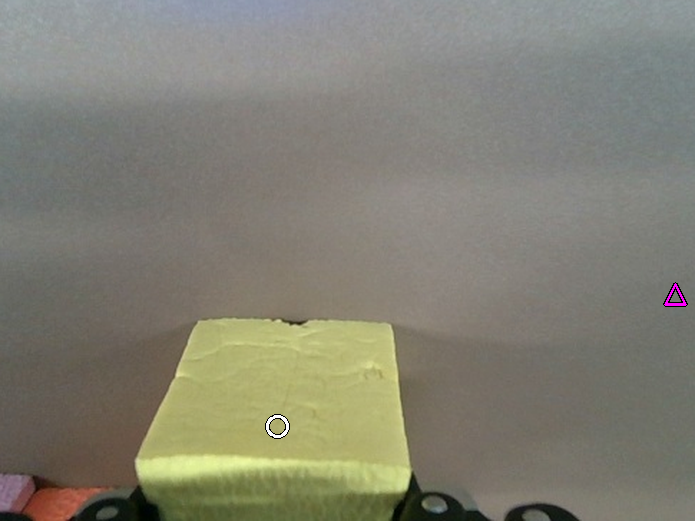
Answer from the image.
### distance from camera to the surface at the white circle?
124 mm

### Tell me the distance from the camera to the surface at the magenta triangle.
167 mm

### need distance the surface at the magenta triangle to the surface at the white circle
124 mm

